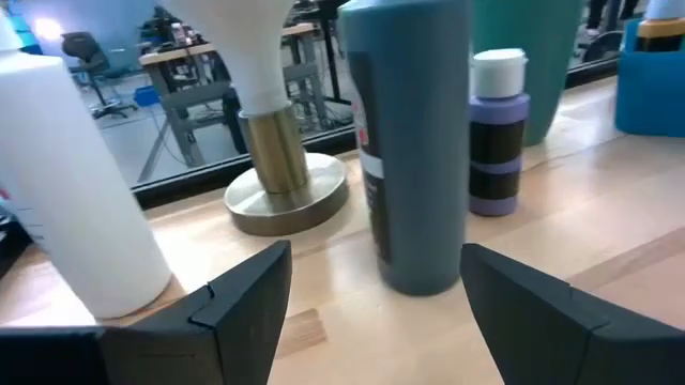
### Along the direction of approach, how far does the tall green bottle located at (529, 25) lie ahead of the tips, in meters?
0.178

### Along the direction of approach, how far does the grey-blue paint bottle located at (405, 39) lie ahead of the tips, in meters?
0.034

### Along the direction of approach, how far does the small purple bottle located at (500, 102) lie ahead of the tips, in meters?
0.104

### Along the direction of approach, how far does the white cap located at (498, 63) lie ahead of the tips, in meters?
0.100

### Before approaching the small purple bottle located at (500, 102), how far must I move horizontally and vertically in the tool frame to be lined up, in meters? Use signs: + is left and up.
-0.076, 0.039

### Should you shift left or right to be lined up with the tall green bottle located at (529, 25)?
right

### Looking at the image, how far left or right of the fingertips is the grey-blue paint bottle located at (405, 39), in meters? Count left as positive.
-0.010

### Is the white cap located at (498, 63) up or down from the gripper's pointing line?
up

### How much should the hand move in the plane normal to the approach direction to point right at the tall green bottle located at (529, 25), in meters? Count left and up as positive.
-0.121, 0.087

